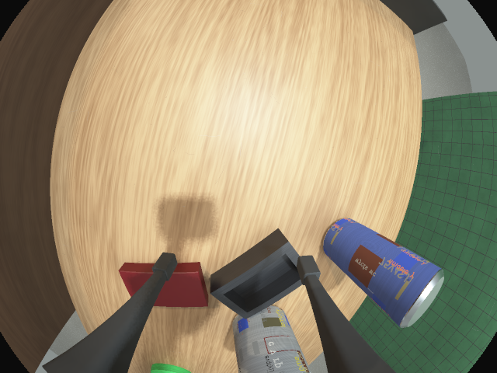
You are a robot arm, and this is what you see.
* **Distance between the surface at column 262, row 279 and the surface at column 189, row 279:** 0.08 metres
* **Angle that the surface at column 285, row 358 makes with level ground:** 90 degrees
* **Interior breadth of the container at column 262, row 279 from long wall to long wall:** 0.04 metres
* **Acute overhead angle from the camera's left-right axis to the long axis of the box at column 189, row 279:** 4 degrees
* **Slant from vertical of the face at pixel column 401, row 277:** 0 degrees
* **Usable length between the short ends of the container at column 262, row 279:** 0.07 metres
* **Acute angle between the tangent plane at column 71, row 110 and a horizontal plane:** 0 degrees
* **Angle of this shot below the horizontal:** 77 degrees
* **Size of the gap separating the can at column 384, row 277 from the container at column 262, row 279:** 0.03 metres
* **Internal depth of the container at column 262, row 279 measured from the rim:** 0.02 metres
